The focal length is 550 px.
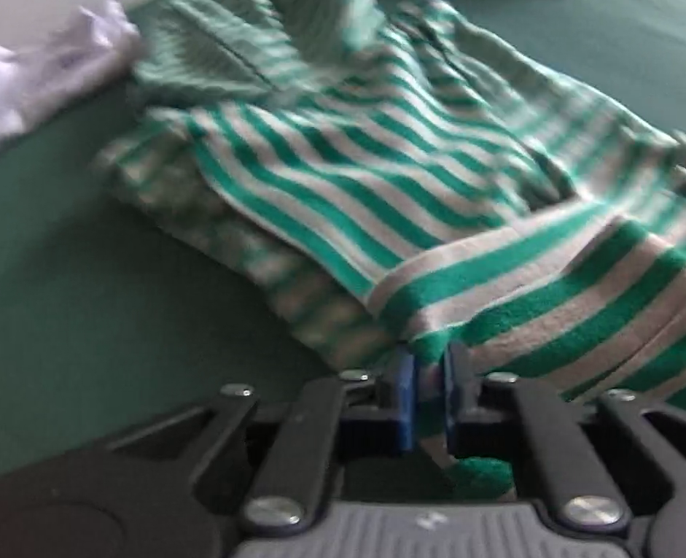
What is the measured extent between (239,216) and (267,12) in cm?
24.1

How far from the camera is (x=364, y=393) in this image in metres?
0.109

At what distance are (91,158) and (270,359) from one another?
24.3 cm

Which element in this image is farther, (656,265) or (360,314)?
(360,314)

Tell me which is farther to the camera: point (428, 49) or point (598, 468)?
point (428, 49)

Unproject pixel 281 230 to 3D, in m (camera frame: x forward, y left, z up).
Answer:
(0.265, 0.031, 0.023)

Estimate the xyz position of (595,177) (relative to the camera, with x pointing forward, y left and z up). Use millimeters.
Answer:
(269, -137, 54)

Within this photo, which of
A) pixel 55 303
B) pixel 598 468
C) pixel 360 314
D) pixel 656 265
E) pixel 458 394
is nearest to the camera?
pixel 598 468

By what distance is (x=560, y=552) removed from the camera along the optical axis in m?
0.054

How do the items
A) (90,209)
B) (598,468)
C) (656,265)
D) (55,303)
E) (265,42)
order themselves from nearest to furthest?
(598,468)
(656,265)
(55,303)
(90,209)
(265,42)

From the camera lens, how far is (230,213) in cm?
28.5

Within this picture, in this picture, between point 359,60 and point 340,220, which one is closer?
point 340,220

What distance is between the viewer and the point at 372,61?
36.2 cm

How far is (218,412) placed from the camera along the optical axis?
3.65 inches

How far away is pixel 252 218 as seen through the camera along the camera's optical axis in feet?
0.894

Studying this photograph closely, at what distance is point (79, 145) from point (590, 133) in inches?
15.03

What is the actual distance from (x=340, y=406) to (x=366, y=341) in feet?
0.438

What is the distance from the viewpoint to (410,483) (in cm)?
20.2

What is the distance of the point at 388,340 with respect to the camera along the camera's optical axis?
0.227m

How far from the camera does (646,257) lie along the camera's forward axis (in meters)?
0.175

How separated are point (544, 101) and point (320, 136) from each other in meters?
0.144

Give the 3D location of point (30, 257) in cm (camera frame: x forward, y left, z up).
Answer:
(32.4, 21.3, 0.8)

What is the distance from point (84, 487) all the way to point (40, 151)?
0.426 metres
